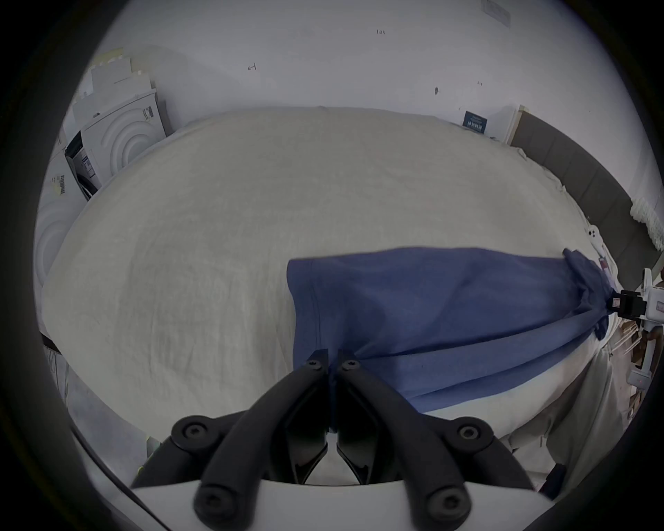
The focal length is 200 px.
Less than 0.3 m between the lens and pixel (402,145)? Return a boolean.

False

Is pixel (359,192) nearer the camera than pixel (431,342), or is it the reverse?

Pixel (431,342)

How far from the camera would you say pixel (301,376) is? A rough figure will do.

0.08 m

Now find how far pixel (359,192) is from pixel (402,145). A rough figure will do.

0.25 m

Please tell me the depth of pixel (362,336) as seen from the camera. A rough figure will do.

0.14 m

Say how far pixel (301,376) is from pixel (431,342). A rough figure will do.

0.12 m

